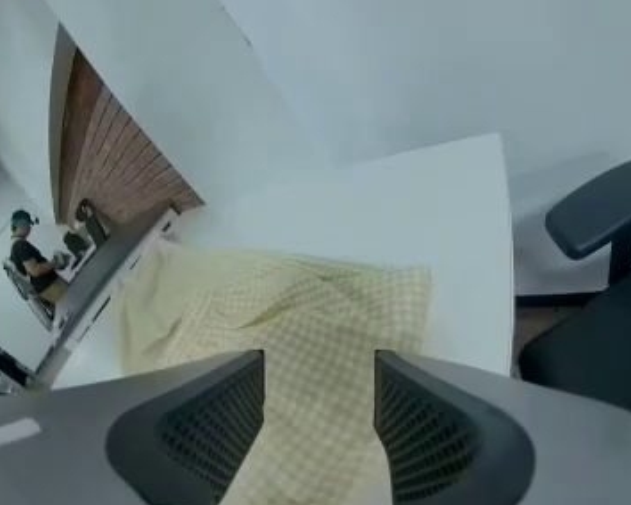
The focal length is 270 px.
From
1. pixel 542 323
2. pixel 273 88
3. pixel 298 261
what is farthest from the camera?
pixel 542 323

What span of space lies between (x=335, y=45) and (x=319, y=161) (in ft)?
0.75

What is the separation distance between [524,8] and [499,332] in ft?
1.50

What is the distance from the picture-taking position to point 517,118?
1.232ft

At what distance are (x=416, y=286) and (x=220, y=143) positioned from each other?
433 mm

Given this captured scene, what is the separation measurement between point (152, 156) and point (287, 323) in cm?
106.9

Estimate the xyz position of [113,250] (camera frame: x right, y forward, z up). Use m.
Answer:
(-1.083, 1.258, -0.015)

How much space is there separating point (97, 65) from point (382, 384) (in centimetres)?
74.8

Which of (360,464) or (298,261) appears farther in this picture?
(298,261)

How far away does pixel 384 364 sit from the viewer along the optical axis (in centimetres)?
9.9

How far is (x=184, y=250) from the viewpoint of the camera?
1.596ft

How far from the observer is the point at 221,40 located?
0.939 feet

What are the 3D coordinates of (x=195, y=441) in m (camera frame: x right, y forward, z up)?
(-0.036, 0.070, -0.057)

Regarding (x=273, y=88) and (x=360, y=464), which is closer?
(x=360, y=464)

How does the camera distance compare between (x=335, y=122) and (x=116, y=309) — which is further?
(x=116, y=309)

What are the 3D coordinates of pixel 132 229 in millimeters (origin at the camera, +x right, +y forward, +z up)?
(-988, 1298, 105)

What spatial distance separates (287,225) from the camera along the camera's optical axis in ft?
1.17

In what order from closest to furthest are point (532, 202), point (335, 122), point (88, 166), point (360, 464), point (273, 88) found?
1. point (360, 464)
2. point (273, 88)
3. point (335, 122)
4. point (532, 202)
5. point (88, 166)

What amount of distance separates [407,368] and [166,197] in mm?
1352

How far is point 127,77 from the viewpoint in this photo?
40.7 centimetres

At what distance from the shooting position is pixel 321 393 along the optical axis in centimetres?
16.4

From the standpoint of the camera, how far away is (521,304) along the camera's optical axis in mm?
774

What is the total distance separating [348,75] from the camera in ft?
1.44
